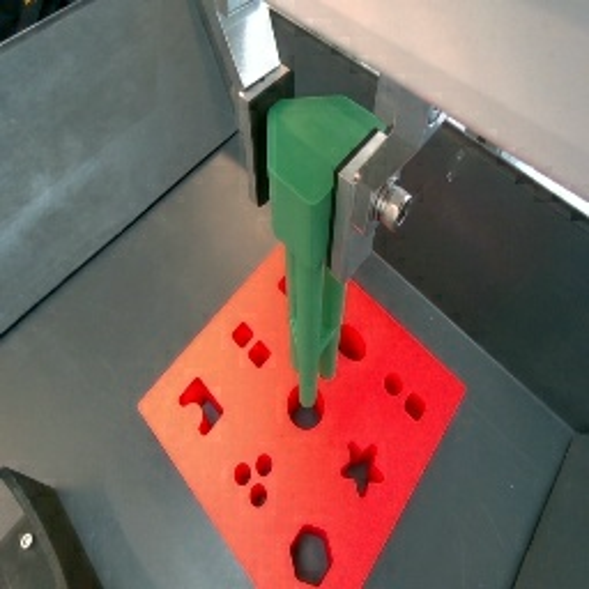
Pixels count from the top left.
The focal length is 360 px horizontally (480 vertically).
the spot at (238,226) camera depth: 49.5 centimeters.
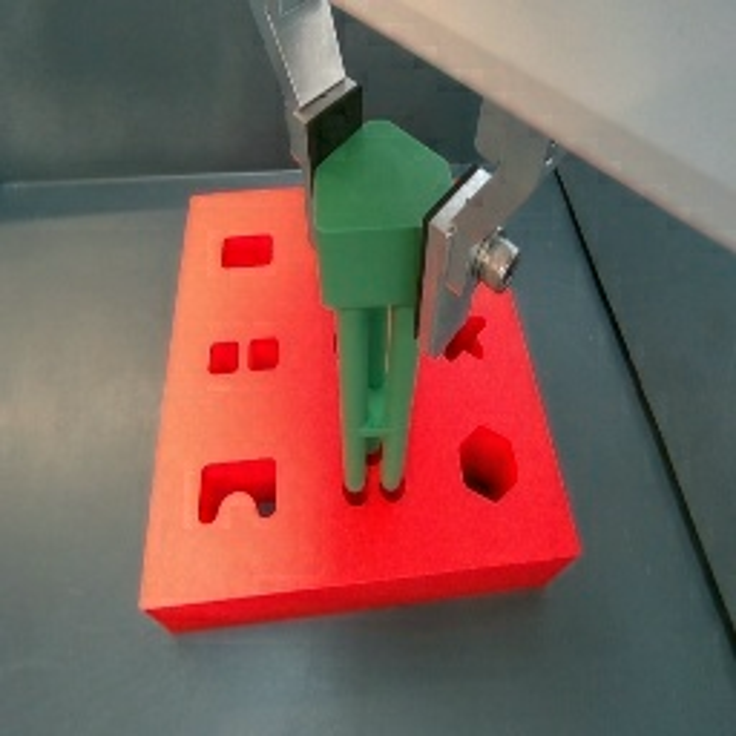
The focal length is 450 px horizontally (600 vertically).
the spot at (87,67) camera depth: 35.9 centimeters.
